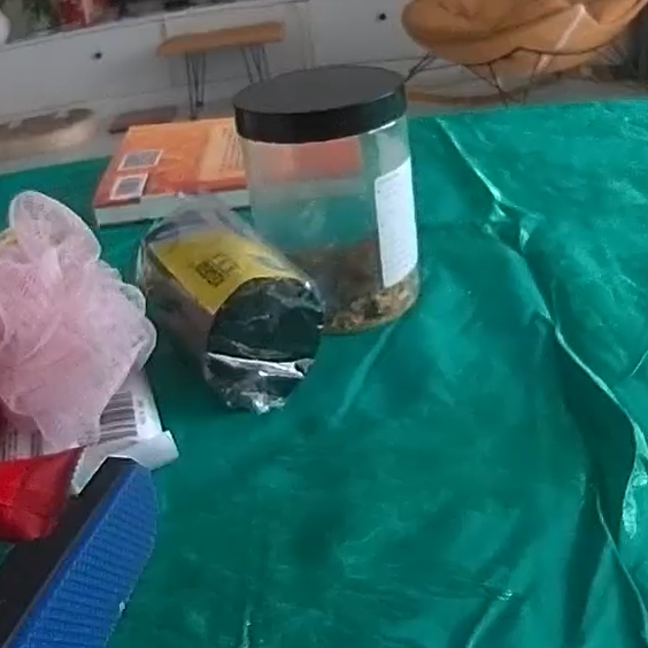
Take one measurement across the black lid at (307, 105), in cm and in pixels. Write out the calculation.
Real size ~ 7.8 cm
Edge pixels: (234, 116), (403, 92)
Size in pixels = sqrt((403 - 234)**2 + (116 - 92)**2) = 171 px
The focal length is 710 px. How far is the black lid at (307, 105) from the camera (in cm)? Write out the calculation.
Depth = focal length * real size / size in pixels = 710 * 7.8 / 171 = 32.4 cm
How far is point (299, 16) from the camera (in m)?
2.666
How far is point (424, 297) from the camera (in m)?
0.376
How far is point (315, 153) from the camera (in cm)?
30.9
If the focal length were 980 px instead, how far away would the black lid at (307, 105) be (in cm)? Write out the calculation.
Depth = focal length * real size / size in pixels = 980 * 7.8 / 171 = 44.7 cm
